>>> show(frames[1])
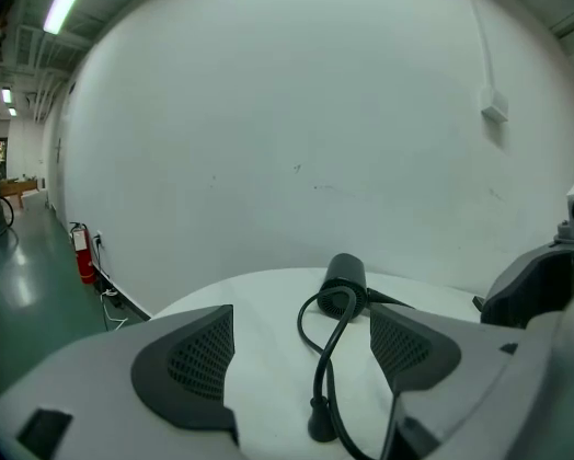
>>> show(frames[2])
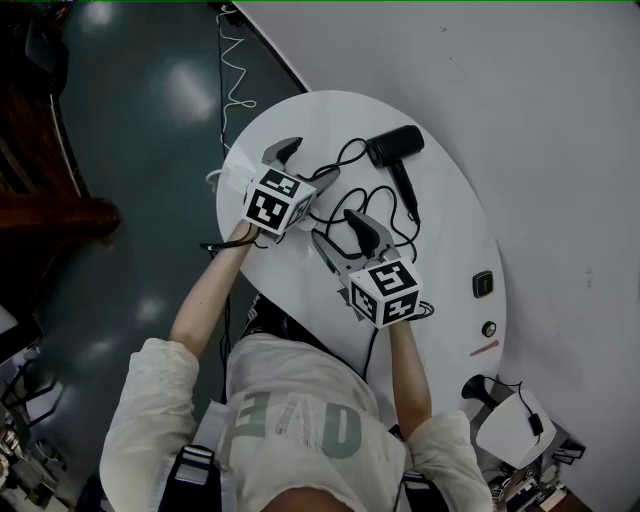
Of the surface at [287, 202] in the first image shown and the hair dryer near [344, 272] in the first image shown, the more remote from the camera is the surface at [287, 202] in the first image shown.
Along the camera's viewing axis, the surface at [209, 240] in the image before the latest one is 0.519 m out.
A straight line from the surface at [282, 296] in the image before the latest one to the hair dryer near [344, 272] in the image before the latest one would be 0.110 m long.
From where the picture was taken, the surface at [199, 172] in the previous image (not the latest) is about 0.475 m away.
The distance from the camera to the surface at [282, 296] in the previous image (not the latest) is 0.264 m.
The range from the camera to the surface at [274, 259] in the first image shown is 0.471 m.
